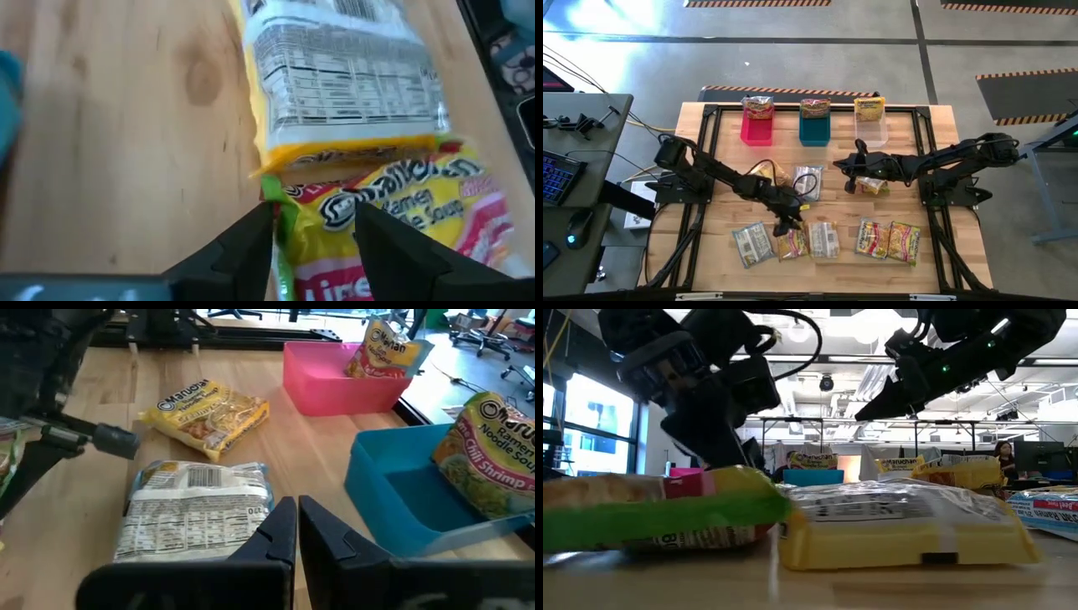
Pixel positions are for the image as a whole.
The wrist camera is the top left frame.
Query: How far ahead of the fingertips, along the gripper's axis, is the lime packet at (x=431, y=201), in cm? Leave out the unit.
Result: 2
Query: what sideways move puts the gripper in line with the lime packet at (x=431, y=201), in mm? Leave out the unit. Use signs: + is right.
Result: 52
